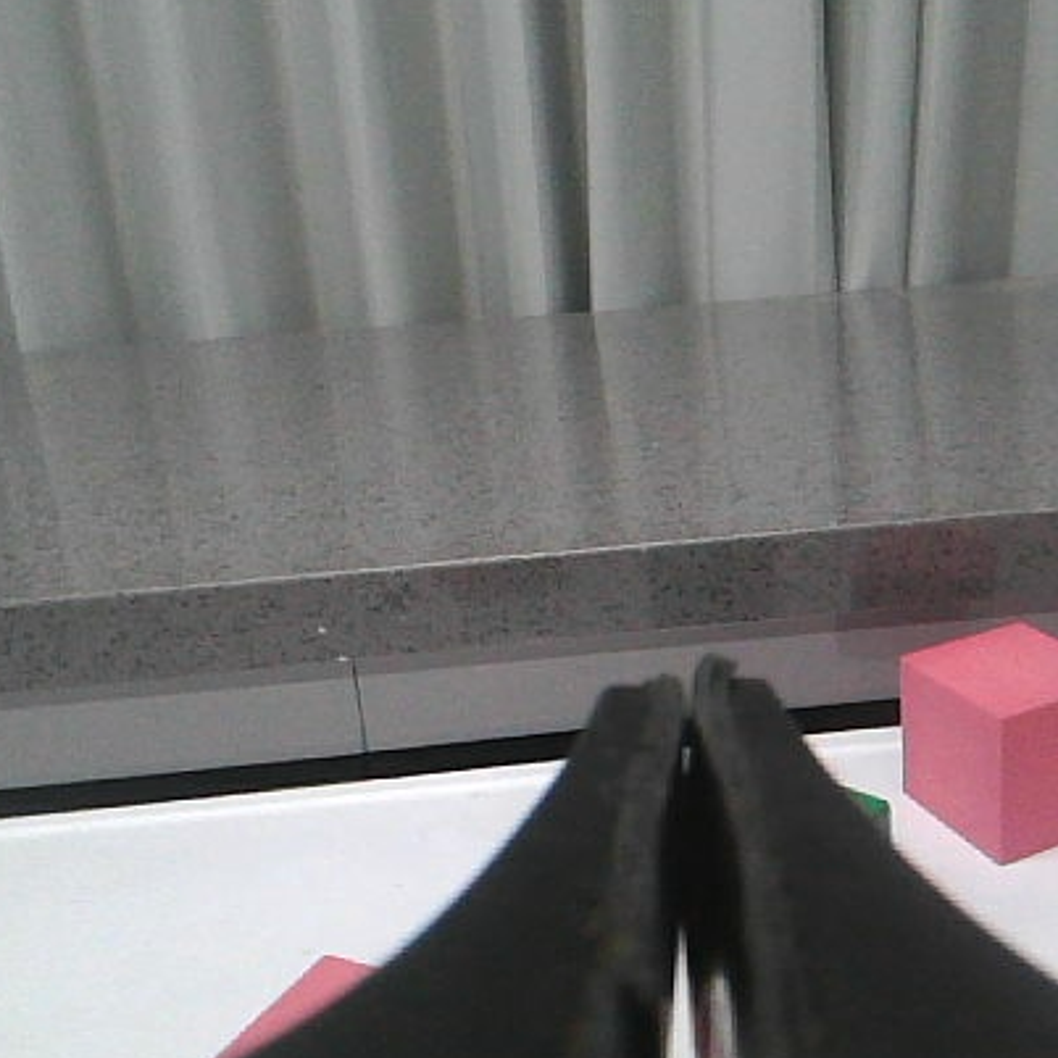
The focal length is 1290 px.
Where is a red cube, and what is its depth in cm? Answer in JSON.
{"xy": [1017, 722], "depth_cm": 45.2}
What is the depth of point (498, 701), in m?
0.56
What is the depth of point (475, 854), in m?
0.50
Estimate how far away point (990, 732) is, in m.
0.46
